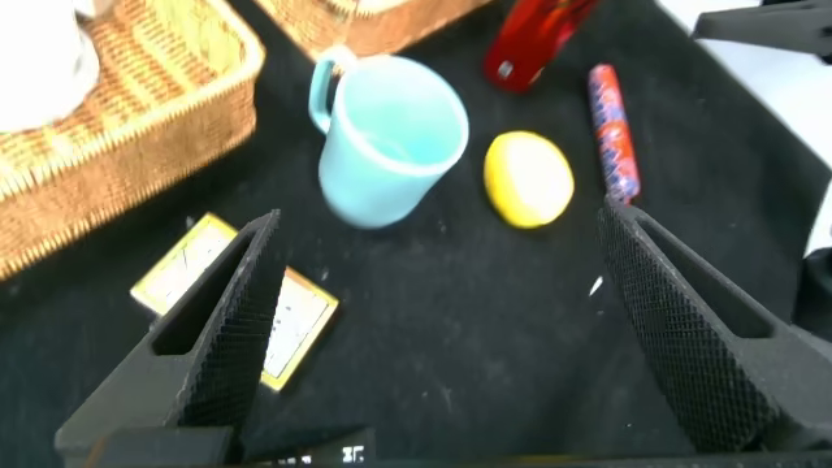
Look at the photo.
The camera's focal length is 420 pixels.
1. In a photo editor, should I drag the yellow lemon right or left to bring it horizontally closer to the blue cup?
left
2. From the camera's view, to catch the yellow lemon before it topples sideways into the blue cup, put the support on its right or left side?
left
